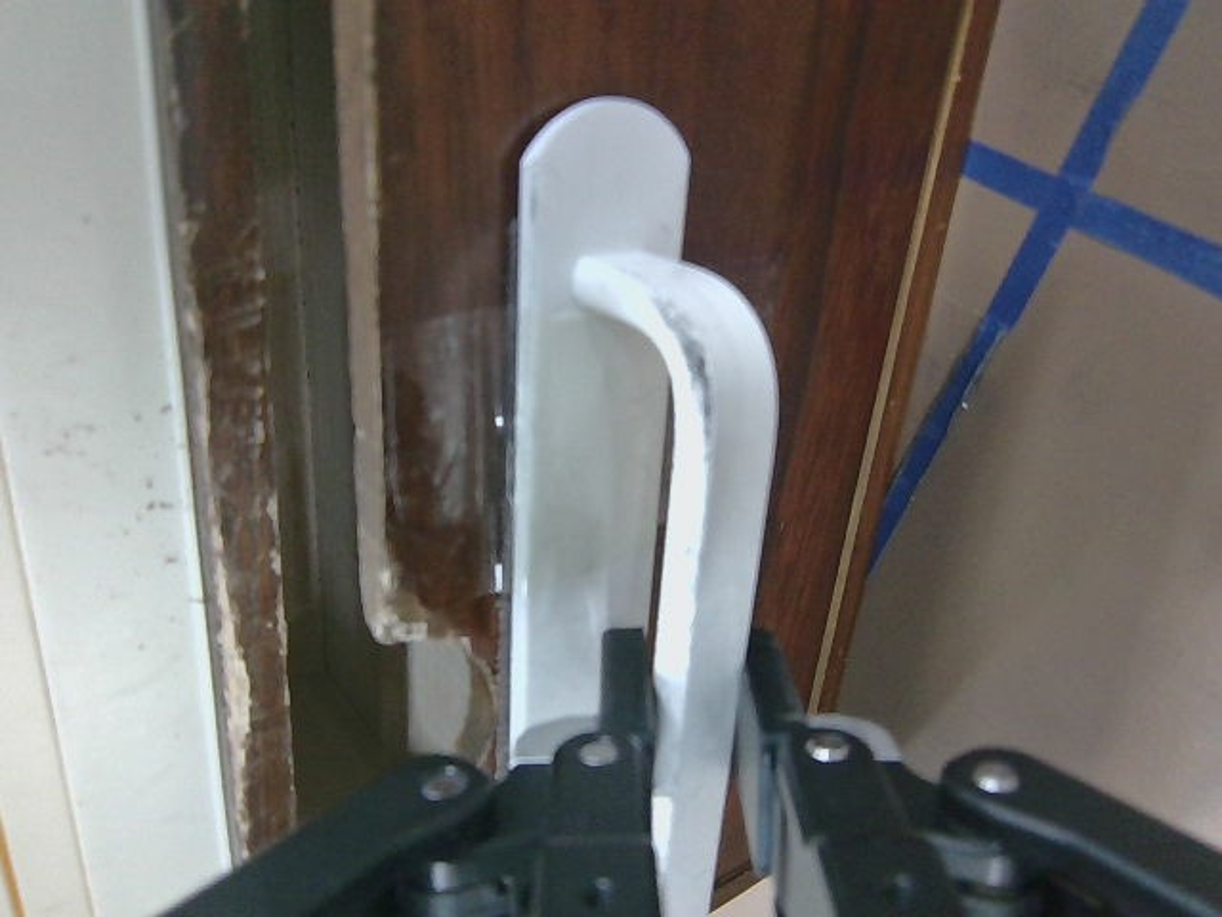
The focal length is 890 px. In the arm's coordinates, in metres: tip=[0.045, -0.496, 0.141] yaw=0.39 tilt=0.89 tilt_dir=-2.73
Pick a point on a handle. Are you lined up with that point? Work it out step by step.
Handle: pixel (587, 342)
Spot straight below the gripper: (1084, 519)
Offset right in the picture ≈ 0.003 m
Offset up in the picture ≈ 0.060 m
Picture right, in the arm's axes = (cos(yaw), sin(yaw)) = (cos(0.39), sin(0.39)) = (0.925, 0.380)
Picture up, in the arm's axes = (-sin(yaw), cos(yaw)) = (-0.380, 0.925)
Move = offset right × picture right + offset up × picture up = 0.003 × (0.925, 0.380) + 0.060 × (-0.380, 0.925) = (-0.020, 0.057) m
Goal = tip + move = (0.045, -0.496) + (-0.020, 0.057) = (0.025, -0.439) m
Distance to move = √((-0.020)² + 0.057²) = 0.060 m
Lined up (within 0.02 m)? 0.060 ≥ 0.02, so no
